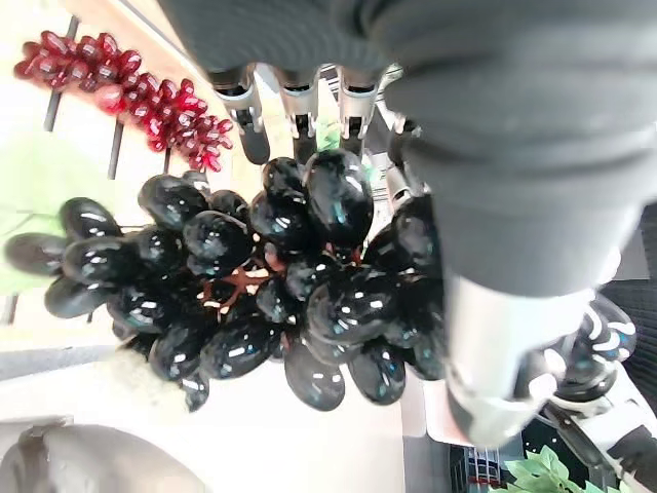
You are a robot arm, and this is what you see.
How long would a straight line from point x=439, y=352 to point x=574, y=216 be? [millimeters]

Approx. 46 mm

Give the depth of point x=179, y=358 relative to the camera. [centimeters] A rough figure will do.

Approx. 12 cm

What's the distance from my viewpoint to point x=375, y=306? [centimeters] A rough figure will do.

Approx. 8 cm

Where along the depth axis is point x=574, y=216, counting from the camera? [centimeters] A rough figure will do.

Approx. 4 cm

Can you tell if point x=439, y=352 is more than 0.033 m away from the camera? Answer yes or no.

Yes

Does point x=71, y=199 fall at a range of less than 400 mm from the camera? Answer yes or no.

Yes

